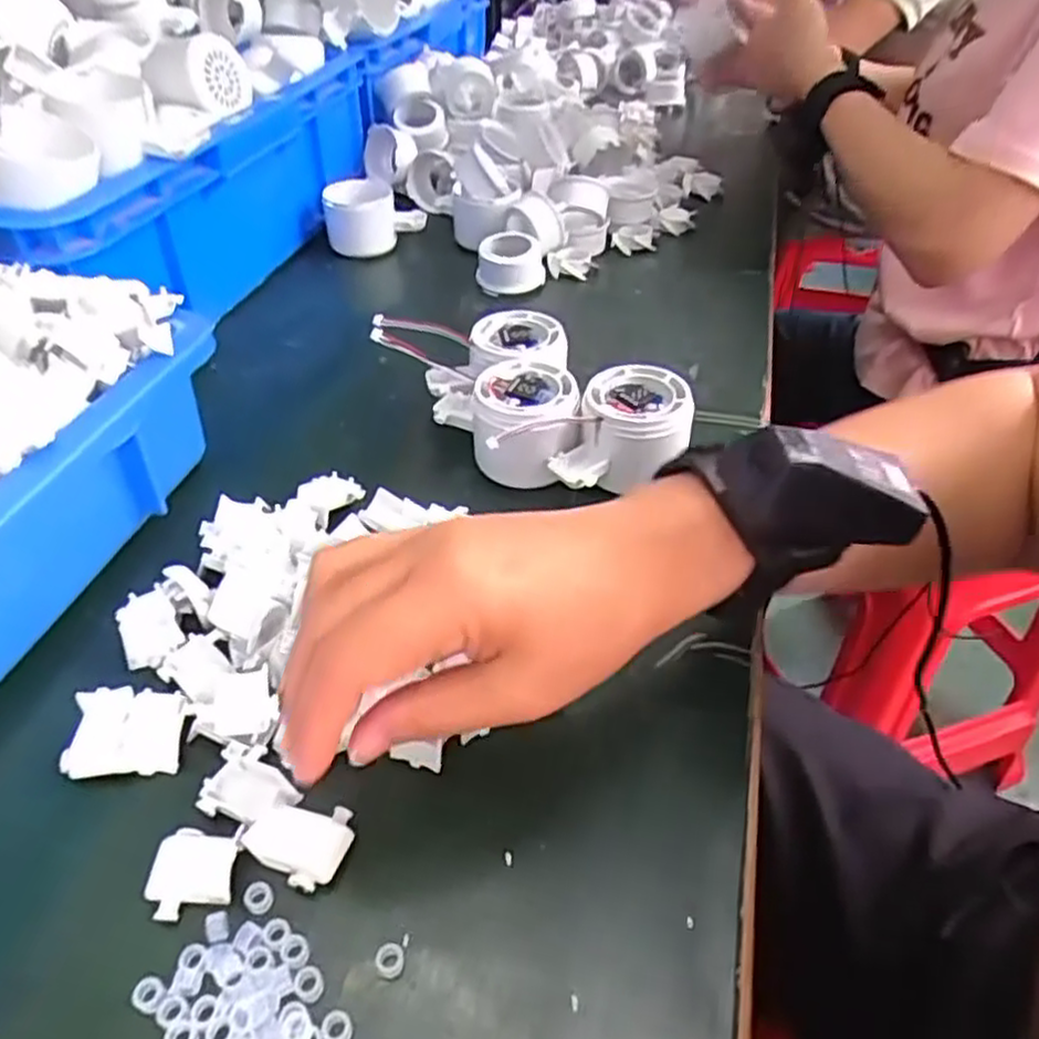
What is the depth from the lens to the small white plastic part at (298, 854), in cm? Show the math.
Edge pixels: (240, 840), (354, 840)
True size across the view ≈ 4.1 cm
Size in pixels = 354 - 240 = 114 px
Focal length ≈ 780 px
Depth = focal length · true size / size in pixels = 780 · 4.1 / 114 = 28.1 cm
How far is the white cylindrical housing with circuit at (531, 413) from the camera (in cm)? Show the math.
Edge pixels: (526, 362), (526, 489)
True size across the view ≈ 7.0 cm
Size in pixels = 489 - 362 = 127 px
Depth = focal length · true size / size in pixels = 780 · 7.0 / 127 = 43.0 cm
